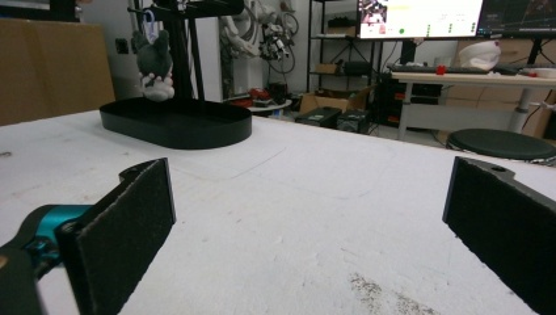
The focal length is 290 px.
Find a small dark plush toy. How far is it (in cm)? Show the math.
Position in the image: (155, 62)
Edge pixels: (151, 44), (159, 100)
Size in the image = sqrt((159 - 151)^2 + (100 - 44)^2) = 57 px
Actual size ≈ 10.0 cm
Distance = focal length * actual size / size in the image = 290 * 10.0 / 57 = 50.9 cm
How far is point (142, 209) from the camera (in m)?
0.073
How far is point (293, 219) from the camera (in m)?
0.234
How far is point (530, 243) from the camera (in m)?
0.061
